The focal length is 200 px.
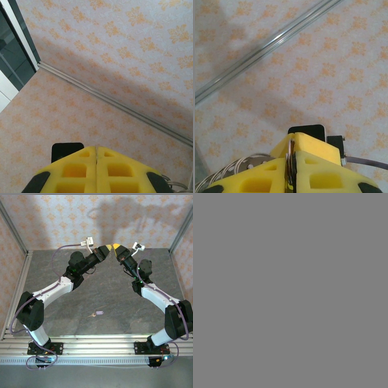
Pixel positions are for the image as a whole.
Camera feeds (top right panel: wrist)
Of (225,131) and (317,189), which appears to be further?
(225,131)

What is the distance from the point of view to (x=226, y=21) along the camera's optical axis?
1.680 feet

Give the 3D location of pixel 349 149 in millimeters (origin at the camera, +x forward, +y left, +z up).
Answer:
(618, -182, -165)

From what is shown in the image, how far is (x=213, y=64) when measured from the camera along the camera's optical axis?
2.085 ft

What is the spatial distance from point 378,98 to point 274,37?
15.94 inches

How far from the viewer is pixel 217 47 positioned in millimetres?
578

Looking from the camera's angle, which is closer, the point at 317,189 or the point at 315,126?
the point at 317,189

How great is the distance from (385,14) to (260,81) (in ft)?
1.618

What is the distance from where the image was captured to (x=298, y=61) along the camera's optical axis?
69.2 centimetres

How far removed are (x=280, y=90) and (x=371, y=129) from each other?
0.322 meters

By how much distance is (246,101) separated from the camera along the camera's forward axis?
70.4 centimetres

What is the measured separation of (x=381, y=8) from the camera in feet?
2.180

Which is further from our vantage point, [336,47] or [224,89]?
[224,89]

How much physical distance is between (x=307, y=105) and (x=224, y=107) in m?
0.307

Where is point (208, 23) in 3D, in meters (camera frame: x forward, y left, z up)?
(0.482, 0.211, 0.185)

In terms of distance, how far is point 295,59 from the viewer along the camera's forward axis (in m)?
0.694

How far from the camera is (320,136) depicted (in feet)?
0.699
